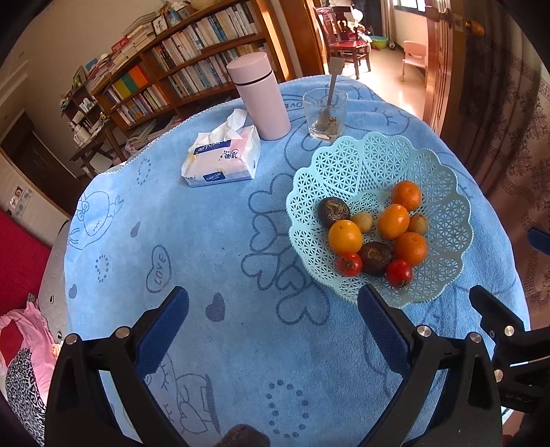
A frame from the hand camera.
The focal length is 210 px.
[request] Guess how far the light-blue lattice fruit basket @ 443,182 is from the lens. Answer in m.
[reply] About 0.193 m
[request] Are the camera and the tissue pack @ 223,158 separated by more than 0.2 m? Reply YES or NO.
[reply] YES
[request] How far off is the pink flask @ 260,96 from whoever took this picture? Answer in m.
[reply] About 0.285 m
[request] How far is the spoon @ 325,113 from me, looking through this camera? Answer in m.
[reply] About 0.279 m
